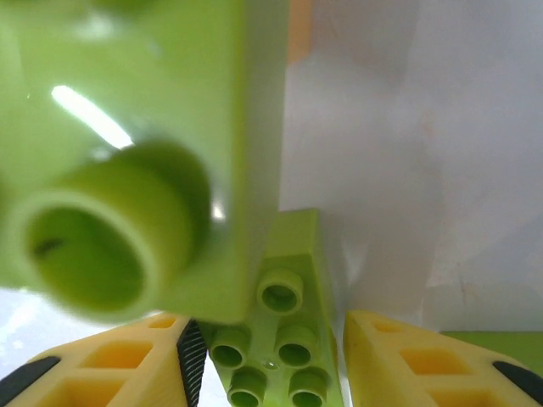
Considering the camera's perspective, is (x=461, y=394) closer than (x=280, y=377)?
Yes

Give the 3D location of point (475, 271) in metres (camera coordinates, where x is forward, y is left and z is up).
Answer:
(0.083, -0.052, -0.017)

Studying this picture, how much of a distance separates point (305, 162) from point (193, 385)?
62mm

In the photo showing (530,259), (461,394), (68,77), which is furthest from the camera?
(530,259)

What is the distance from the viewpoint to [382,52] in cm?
6.5

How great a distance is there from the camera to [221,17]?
32mm

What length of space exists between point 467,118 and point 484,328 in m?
0.059

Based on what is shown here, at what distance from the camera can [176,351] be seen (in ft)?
0.227

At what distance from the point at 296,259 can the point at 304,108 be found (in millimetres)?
32

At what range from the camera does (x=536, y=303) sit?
0.084 metres

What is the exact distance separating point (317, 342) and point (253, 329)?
1.5 cm

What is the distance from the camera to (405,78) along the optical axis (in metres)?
0.067

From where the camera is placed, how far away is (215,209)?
0.129ft

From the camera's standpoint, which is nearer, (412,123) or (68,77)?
(68,77)

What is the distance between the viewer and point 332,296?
9.0cm

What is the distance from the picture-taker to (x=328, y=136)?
2.94 inches

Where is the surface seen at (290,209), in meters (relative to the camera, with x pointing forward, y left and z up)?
(0.084, -0.005, -0.002)
